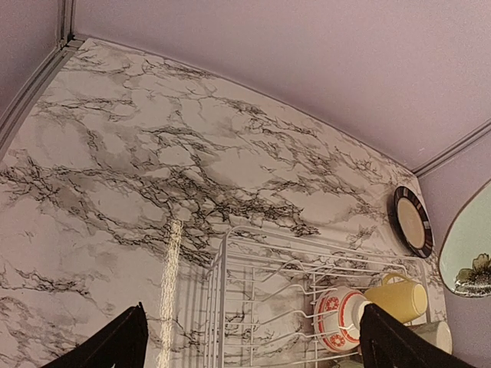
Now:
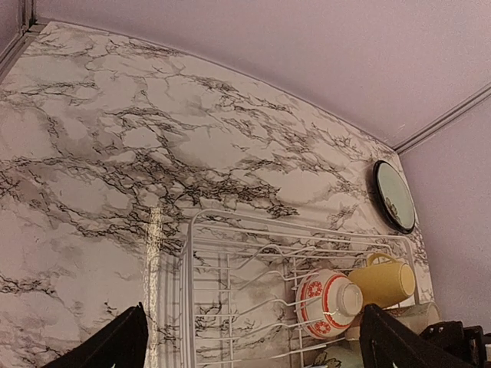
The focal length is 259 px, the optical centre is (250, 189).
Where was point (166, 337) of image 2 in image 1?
[190, 342]
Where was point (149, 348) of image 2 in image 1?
[173, 350]
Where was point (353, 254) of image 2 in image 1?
[369, 273]
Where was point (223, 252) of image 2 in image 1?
[249, 266]
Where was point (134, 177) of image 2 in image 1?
[169, 192]
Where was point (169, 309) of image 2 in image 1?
[195, 316]
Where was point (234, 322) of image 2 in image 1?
[255, 331]
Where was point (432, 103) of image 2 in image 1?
[451, 128]
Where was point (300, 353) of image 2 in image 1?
[315, 363]
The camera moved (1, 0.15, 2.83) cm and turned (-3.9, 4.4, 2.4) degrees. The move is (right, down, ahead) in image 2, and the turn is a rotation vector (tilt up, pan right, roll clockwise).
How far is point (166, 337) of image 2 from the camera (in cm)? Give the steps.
Match in image 1: (190, 342)
Lens distortion: too large to triangulate
Depth by eye ≈ 26.0 cm
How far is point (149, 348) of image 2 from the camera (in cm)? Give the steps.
Match in image 1: (173, 350)
Lens distortion: too large to triangulate
Depth by eye ≈ 24.4 cm
